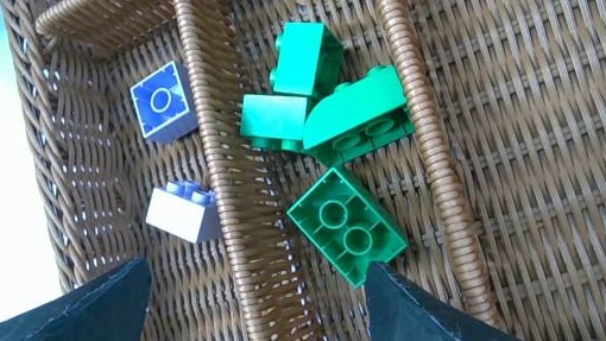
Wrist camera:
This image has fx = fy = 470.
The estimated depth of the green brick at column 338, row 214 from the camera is 0.216 meters.
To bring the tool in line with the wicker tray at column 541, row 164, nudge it right.
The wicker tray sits 0.198 meters from the camera.
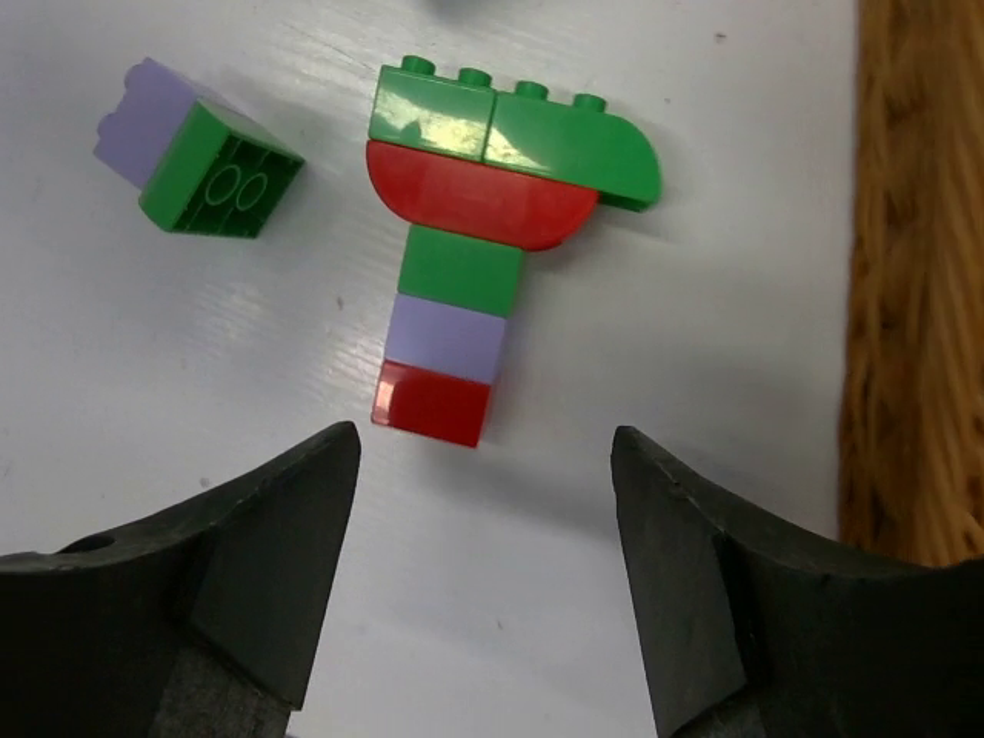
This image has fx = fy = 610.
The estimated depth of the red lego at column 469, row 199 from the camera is 0.159 meters.
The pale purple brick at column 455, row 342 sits 0.166 meters from the camera.
